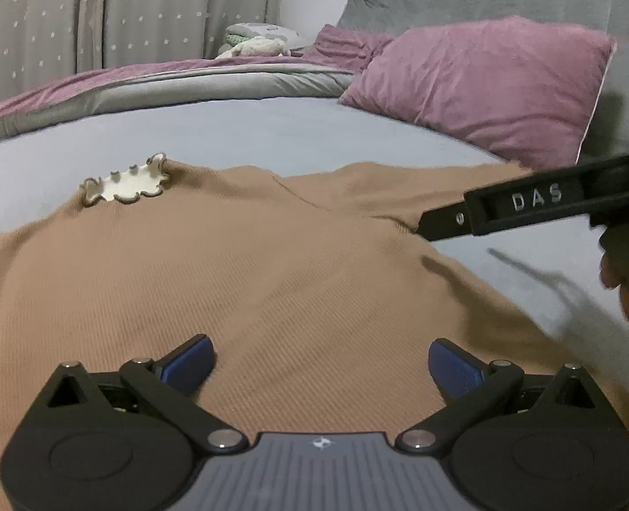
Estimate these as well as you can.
Measured from the camera, the closer of the surface at <531, 72> and the surface at <223, 413> is the surface at <223, 413>.
In this image, the depth of the surface at <457, 386> is roughly 10.7 centimeters.
In the depth comparison of the surface at <331, 230> and the surface at <569, 203>, the closer one is the surface at <569, 203>.
Of the surface at <225, 1> and the surface at <537, 187>, nearest the camera position is the surface at <537, 187>.
